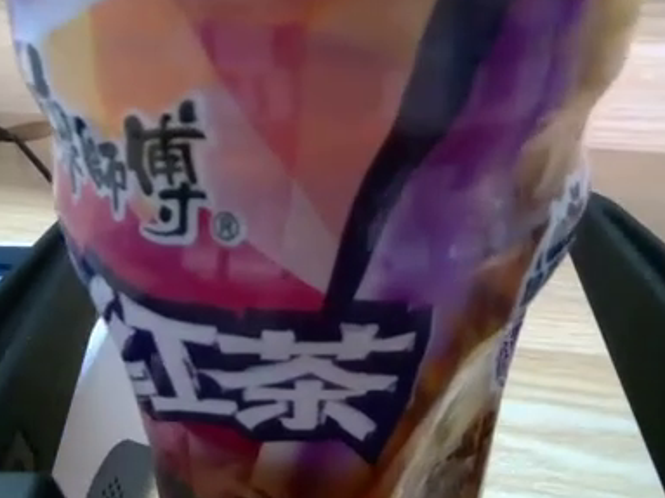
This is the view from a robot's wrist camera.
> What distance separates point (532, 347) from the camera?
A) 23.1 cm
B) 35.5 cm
A
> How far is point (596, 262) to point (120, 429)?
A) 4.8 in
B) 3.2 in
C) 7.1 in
A
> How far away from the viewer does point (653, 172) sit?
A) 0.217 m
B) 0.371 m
B
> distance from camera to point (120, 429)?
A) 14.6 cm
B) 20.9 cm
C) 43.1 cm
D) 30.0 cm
A
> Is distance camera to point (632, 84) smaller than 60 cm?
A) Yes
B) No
A
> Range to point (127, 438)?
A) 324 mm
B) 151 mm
B
